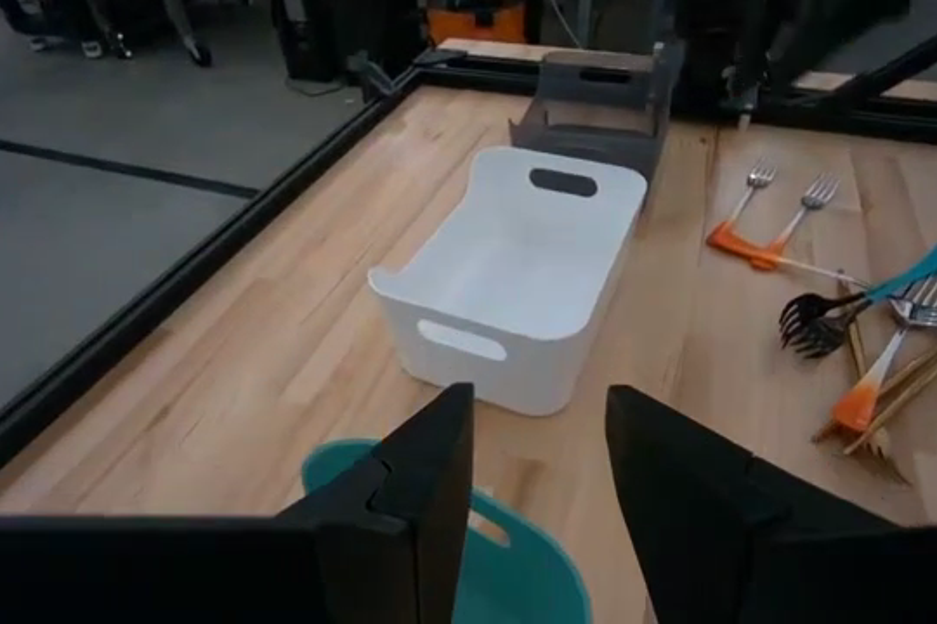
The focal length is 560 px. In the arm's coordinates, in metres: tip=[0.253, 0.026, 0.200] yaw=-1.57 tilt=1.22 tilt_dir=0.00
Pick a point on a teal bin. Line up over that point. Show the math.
Teal bin: pixel (521, 588)
Spot straight below the gripper: below the image
Error right in the image: about 0.001 m
Error up in the image: about 0.042 m
Image right, in the arm's axes = (cos(yaw), sin(yaw)) = (cos(-1.57), sin(-1.57)) = (0.001, -1.000)
Image up, in the arm's axes = (-sin(yaw), cos(yaw)) = (1.000, 0.001)
Move = error right * image right + error up * image up = 0.001 * (0.001, -1.000) + 0.042 * (1.000, 0.001) = (0.042, -0.001) m
Goal = tip + move = (0.253, 0.026) + (0.042, -0.001) = (0.295, 0.025) m
Distance to move = sqrt(0.042^2 + (-0.001)^2) = 0.042 m
Lined up before moving (within 0.02 m)? 0.042 >= 0.02, so no
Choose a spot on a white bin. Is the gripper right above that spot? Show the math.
White bin: pixel (495, 302)
Spot straight below the gripper: below the image
Error right in the image: about -0.012 m
Error up in the image: about 0.273 m
Image right, in the arm's axes = (cos(yaw), sin(yaw)) = (cos(-1.57), sin(-1.57)) = (0.001, -1.000)
Image up, in the arm's axes = (-sin(yaw), cos(yaw)) = (1.000, 0.001)
Move = error right * image right + error up * image up = -0.012 * (0.001, -1.000) + 0.273 * (1.000, 0.001) = (0.273, 0.012) m
Goal = tip + move = (0.253, 0.026) + (0.273, 0.012) = (0.526, 0.038) m
Distance to move = sqrt(0.273^2 + 0.012^2) = 0.273 m
Lined up (within 0.02 m)? 0.273 >= 0.02, so no
